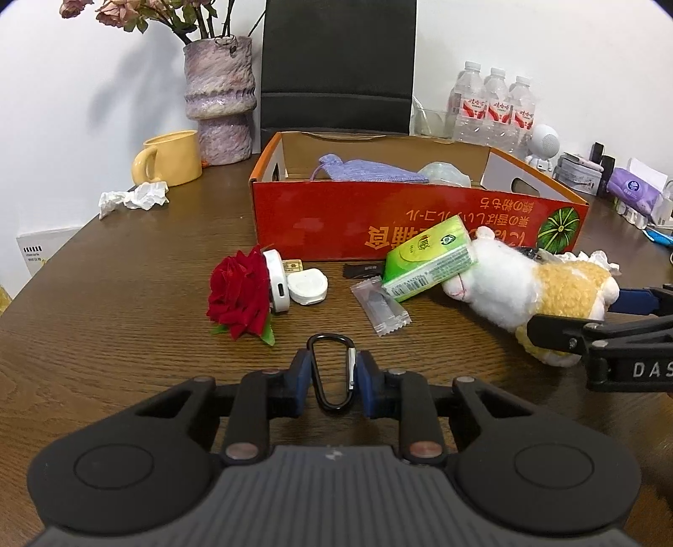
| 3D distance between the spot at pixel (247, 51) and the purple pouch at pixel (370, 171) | 37 centimetres |
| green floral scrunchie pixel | not in the image |
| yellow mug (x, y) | (173, 158) |
